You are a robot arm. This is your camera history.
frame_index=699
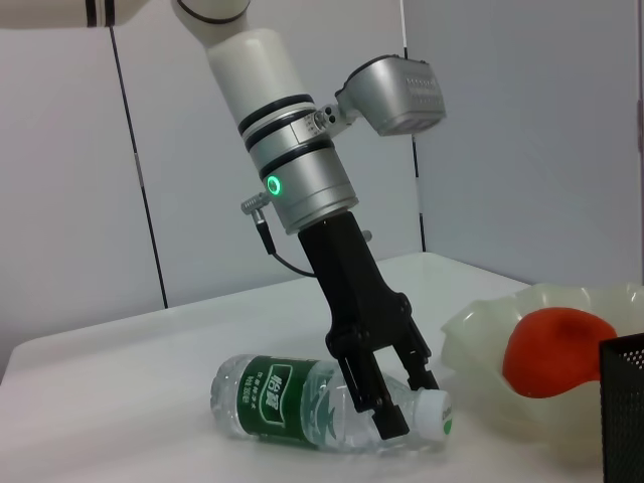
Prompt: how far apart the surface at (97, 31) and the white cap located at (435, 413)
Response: Looks like 64 cm.

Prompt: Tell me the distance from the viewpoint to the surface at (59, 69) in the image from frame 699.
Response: About 76 cm.

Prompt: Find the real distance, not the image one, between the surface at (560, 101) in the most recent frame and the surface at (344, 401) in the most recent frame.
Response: About 41 cm.

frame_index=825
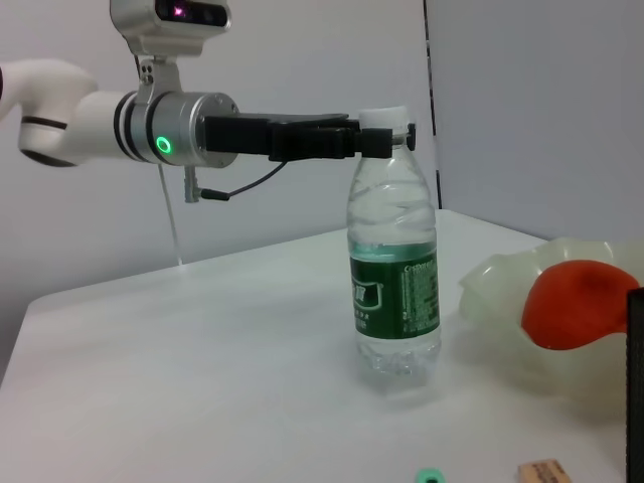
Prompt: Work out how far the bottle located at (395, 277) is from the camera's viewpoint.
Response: The camera is 40 cm from the bottle located at (395, 277).

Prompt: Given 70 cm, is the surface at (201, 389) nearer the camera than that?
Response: Yes

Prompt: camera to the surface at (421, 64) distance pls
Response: The camera is 89 cm from the surface at (421, 64).

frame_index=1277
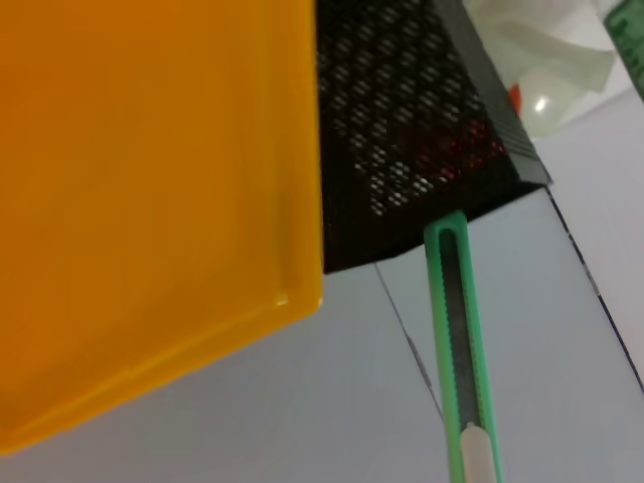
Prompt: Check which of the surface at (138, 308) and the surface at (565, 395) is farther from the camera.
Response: My answer is the surface at (565, 395).

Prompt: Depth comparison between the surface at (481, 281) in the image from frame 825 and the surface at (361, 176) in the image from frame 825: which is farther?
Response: the surface at (481, 281) in the image from frame 825

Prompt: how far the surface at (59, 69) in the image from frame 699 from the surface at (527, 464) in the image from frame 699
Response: Just about 69 cm.

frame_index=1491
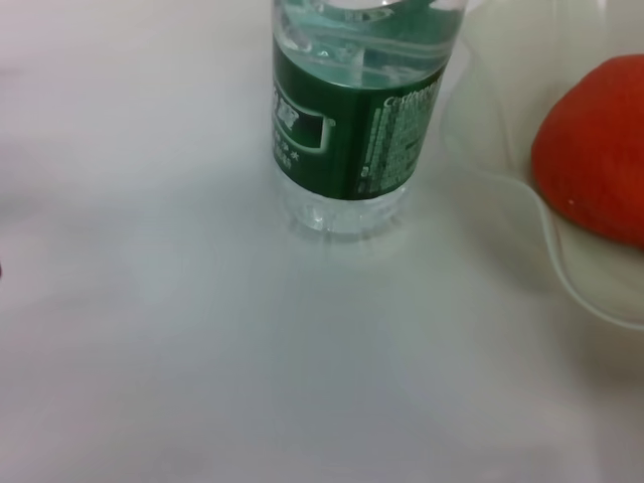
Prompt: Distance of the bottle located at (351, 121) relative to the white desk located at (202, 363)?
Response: 10 cm or so.

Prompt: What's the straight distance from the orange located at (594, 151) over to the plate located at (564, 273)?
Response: I get 5 cm.

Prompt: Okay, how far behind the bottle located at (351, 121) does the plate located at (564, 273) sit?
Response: 5 cm behind.

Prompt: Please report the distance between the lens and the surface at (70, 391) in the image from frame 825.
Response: Close to 51 cm.

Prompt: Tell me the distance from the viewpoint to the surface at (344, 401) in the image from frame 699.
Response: Looks like 42 cm.

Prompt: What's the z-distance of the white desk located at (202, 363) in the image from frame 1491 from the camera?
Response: Depth: 22 cm.

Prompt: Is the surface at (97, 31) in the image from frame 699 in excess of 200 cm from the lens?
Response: No

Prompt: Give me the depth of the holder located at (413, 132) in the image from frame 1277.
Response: The holder located at (413, 132) in the image from frame 1277 sits about 19 cm away.

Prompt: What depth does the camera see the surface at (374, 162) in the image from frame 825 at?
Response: Close to 40 cm.

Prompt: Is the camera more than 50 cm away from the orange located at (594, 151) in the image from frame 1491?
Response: No

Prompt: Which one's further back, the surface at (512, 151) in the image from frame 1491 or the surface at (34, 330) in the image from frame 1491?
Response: The surface at (512, 151) in the image from frame 1491 is more distant.

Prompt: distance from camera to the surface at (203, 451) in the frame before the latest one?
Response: Roughly 39 cm from the viewpoint.

